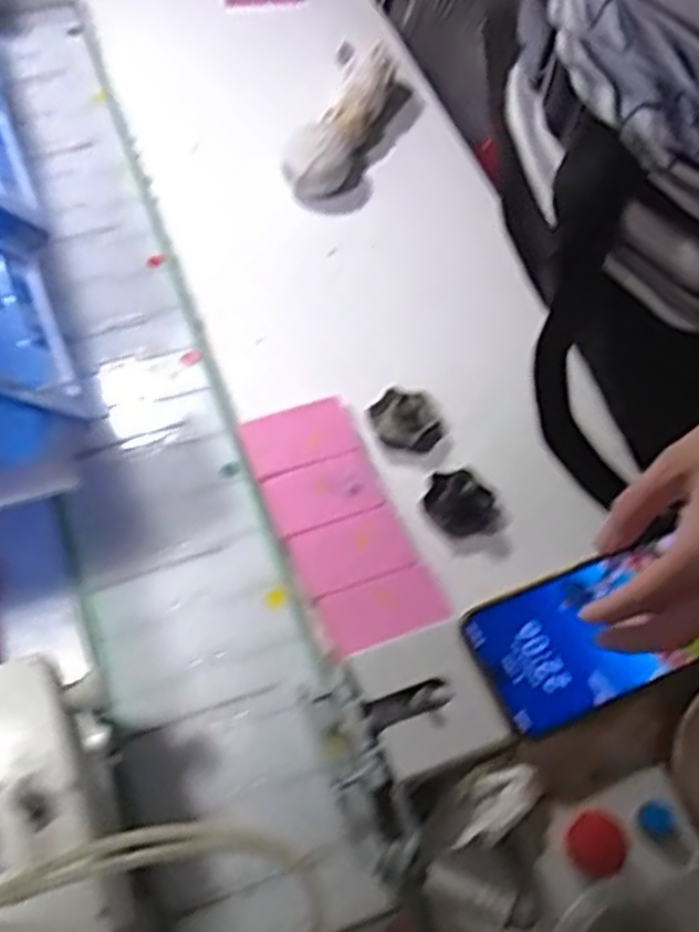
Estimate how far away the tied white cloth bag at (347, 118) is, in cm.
66.4
